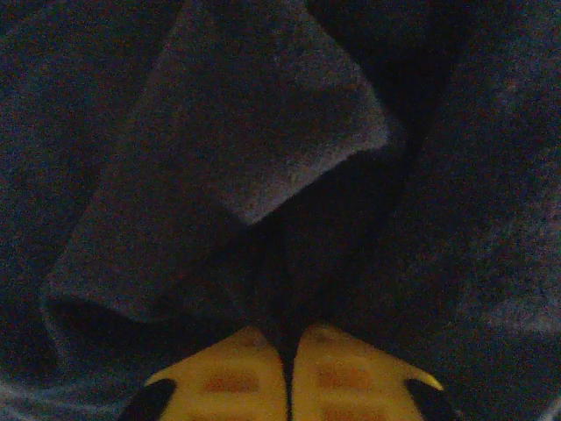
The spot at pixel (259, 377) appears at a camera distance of 65 mm.
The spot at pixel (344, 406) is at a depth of 57 mm.
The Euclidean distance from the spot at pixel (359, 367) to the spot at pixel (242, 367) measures 23 mm.
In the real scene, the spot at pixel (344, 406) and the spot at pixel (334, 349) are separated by 17 mm, point to point.
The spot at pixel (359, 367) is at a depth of 69 mm.
